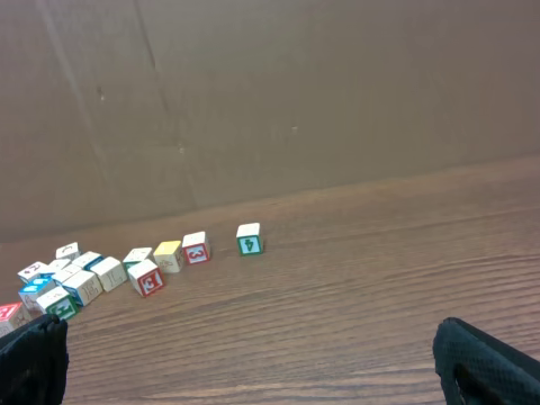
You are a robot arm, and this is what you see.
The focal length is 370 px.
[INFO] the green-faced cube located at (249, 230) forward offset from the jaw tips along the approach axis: 35cm.
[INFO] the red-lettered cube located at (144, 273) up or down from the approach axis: Down.
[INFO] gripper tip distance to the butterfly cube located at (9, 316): 44cm.
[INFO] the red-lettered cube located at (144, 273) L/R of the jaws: Left.
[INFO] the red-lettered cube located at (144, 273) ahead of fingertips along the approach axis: 29cm.
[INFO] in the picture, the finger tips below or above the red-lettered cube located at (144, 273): Below.
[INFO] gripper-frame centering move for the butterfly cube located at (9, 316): Left 29cm, then down 22cm.
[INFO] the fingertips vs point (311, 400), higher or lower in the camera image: Higher.
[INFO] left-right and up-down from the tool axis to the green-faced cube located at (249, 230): Left 2cm, then down 16cm.
